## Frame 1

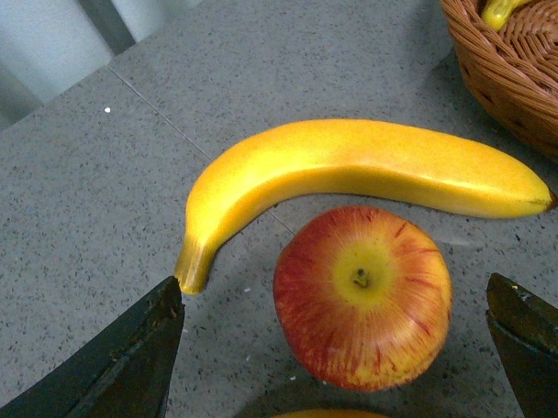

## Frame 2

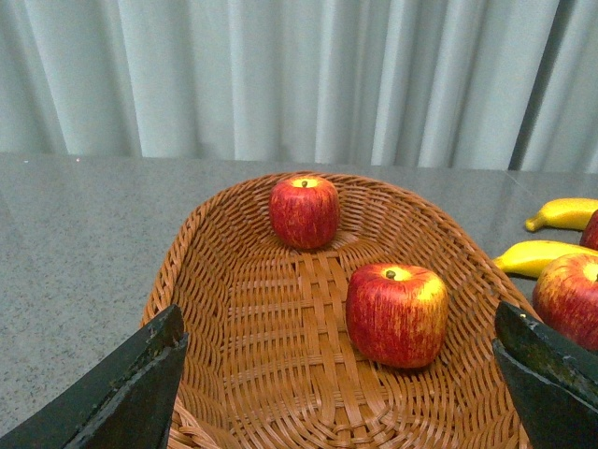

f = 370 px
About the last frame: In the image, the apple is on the right.
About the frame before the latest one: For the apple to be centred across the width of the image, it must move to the left.
